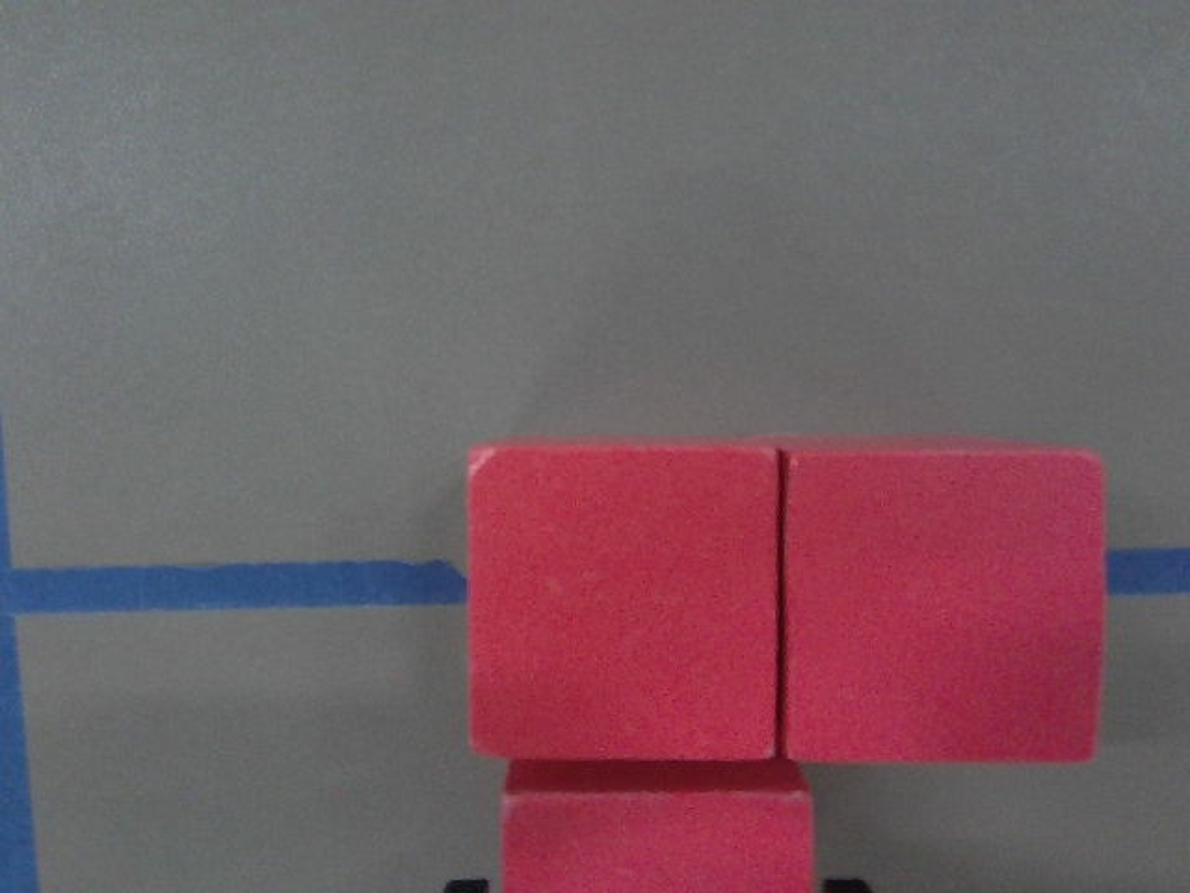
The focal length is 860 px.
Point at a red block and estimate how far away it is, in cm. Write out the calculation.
Position in the image: (588, 826)
Endpoints: (502, 826), (811, 826)
Size in pixels = 811 - 502 = 309 px
Physical size ≈ 4.8 cm
Distance from the camera = focal length · physical size / size in pixels = 860 · 4.8 / 309 = 13.4 cm
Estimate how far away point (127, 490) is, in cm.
18.7
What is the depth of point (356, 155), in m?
0.182
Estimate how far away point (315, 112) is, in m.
0.181
